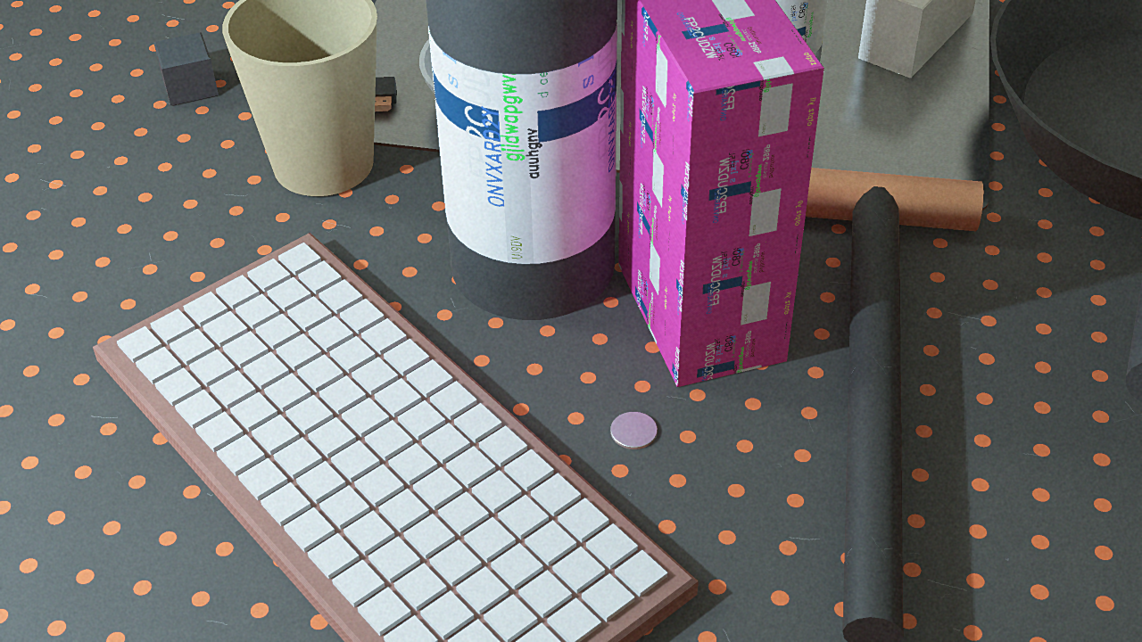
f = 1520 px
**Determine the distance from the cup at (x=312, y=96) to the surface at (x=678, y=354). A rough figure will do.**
24 centimetres

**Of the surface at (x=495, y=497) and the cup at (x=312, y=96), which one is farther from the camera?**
the cup at (x=312, y=96)

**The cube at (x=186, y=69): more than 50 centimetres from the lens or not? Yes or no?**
yes

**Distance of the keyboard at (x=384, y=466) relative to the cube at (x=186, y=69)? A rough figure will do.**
33 centimetres

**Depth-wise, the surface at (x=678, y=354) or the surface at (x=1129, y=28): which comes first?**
the surface at (x=678, y=354)

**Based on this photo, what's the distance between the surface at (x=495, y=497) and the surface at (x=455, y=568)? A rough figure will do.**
4 centimetres

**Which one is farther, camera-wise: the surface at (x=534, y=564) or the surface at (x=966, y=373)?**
the surface at (x=966, y=373)

